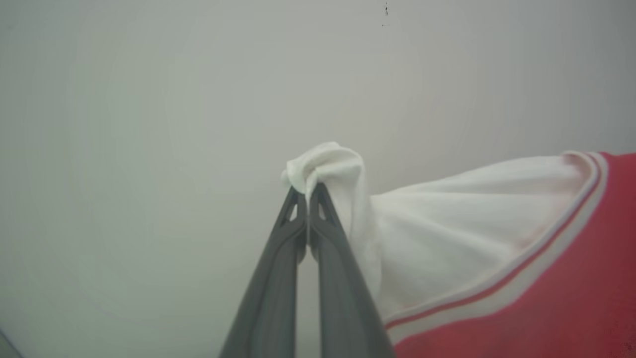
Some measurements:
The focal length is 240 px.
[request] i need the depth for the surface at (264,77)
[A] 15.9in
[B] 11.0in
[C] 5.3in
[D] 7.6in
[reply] A
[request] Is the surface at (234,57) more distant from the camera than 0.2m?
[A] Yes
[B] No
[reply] A
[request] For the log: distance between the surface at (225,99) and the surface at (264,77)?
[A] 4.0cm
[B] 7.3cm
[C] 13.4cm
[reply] B
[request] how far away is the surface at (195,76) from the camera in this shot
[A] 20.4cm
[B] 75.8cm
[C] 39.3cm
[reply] C
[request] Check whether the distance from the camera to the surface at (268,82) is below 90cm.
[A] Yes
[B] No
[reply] A
